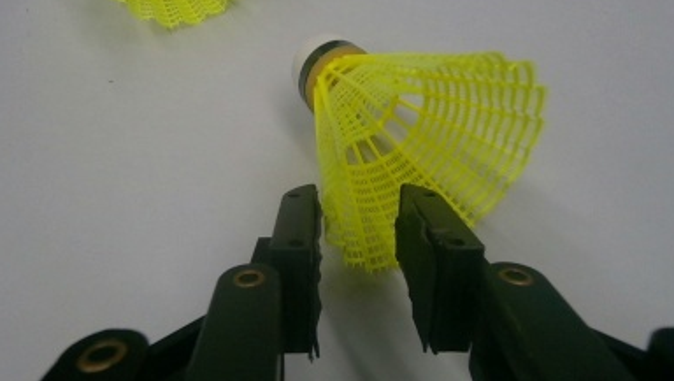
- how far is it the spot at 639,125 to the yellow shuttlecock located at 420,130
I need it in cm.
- 8.8 cm.
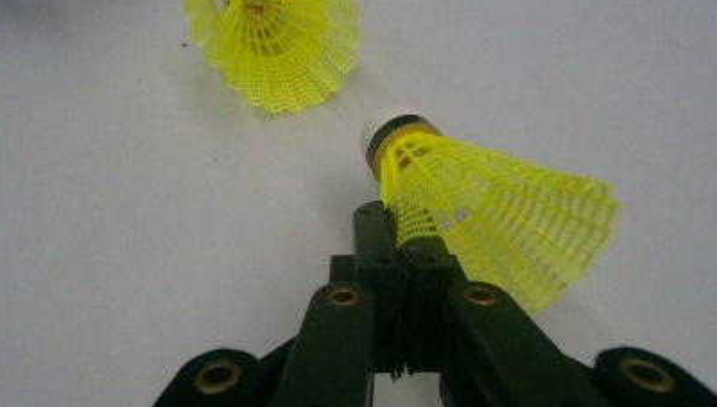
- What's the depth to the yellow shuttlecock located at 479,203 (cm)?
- 13.9 cm.
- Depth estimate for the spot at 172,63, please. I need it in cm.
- 20.8 cm.
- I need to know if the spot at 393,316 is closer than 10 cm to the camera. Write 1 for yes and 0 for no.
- 1
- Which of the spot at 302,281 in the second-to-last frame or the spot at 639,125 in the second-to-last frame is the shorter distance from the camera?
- The spot at 302,281 in the second-to-last frame.
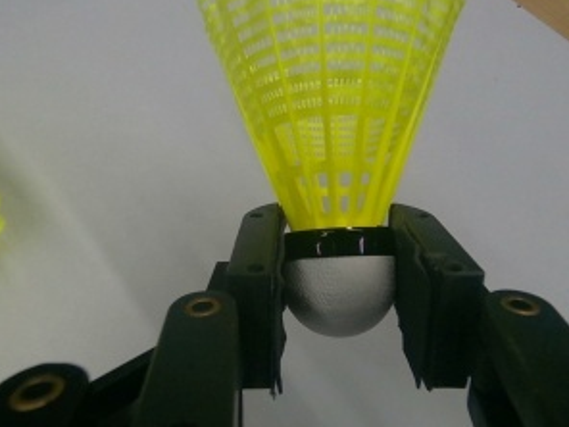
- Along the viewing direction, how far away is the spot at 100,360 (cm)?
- 14.7 cm.
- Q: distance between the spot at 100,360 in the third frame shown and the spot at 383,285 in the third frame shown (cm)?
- 10.9 cm.
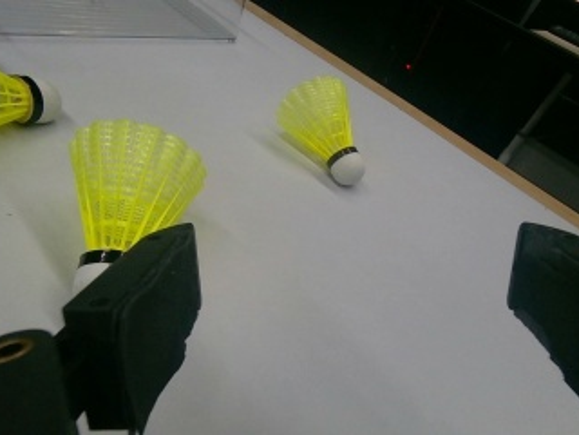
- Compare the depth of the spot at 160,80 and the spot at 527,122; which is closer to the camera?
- The spot at 160,80.
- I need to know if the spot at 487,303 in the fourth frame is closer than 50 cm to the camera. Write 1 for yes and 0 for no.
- 1
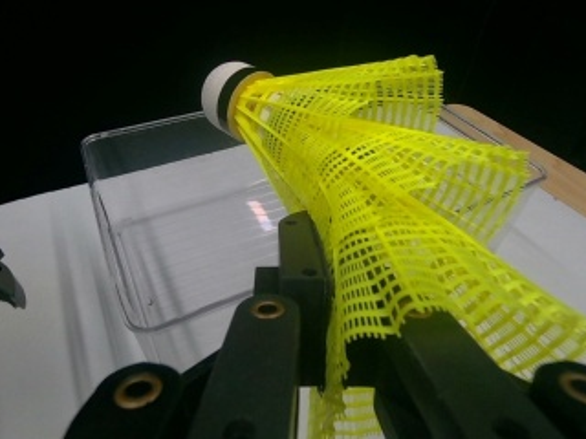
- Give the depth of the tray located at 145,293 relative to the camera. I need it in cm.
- 25.9 cm.
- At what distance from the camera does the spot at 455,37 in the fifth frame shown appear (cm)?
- 122.0 cm.
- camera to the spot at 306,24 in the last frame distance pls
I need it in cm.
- 95.5 cm.
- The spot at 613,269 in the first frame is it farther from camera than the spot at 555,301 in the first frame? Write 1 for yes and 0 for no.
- 1
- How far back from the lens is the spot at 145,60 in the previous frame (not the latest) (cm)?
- 36.4 cm.
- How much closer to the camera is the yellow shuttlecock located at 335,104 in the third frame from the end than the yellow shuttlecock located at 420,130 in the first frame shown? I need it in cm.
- 4.4 cm.
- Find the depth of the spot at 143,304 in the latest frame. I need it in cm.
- 25.3 cm.
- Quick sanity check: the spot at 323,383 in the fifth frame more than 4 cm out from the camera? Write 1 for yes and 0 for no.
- 1
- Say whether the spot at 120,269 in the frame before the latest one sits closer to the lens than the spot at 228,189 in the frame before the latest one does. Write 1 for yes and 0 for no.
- 1
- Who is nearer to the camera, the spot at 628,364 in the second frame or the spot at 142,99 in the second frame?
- The spot at 628,364 in the second frame.
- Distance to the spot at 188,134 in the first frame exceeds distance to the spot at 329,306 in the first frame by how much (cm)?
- 3.1 cm.
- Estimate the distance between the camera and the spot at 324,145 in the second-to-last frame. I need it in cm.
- 30.6 cm.
